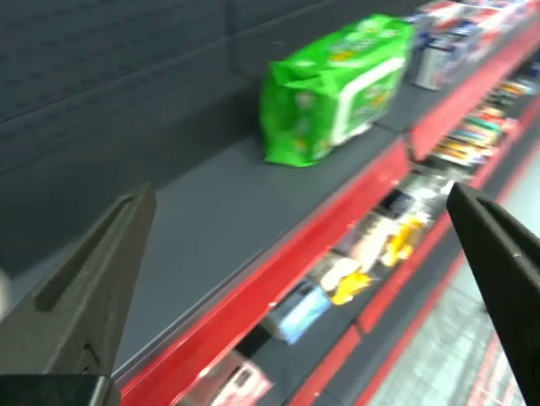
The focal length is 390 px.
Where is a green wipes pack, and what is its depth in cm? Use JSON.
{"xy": [331, 87], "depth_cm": 36.2}
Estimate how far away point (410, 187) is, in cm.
88.1
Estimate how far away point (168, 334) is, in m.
0.28
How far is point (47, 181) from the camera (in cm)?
41.8
